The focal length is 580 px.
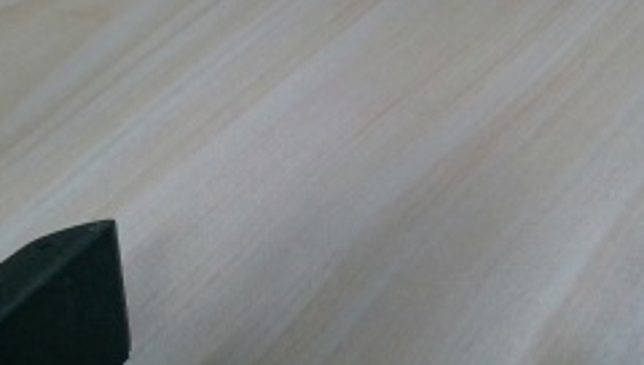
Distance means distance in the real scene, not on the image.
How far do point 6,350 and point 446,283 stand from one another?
84mm

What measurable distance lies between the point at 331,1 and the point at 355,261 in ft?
0.26

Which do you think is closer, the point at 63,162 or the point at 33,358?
the point at 33,358

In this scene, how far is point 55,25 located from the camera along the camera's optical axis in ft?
0.52

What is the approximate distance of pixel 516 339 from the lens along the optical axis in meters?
0.12

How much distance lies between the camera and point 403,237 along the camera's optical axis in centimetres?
12.7

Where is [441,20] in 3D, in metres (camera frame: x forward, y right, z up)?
(0.160, 0.033, 0.045)

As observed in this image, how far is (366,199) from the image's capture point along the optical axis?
132 mm

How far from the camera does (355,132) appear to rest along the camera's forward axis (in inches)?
5.56

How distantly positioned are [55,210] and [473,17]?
0.383 feet

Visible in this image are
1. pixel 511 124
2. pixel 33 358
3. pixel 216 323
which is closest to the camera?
pixel 33 358

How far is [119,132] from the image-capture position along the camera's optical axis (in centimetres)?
14.2

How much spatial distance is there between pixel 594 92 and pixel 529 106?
0.02 metres

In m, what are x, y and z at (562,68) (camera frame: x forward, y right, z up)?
(0.151, 0.063, 0.030)

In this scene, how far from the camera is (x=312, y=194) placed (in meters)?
0.13

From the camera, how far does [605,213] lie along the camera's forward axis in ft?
0.42

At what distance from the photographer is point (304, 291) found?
122 millimetres

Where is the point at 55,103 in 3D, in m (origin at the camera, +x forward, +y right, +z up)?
(0.147, -0.065, 0.019)

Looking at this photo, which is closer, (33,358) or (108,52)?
(33,358)

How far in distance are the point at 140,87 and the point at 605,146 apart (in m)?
0.12

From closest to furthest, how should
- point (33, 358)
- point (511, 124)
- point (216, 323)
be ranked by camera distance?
point (33, 358)
point (216, 323)
point (511, 124)

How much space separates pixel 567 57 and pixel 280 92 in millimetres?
77
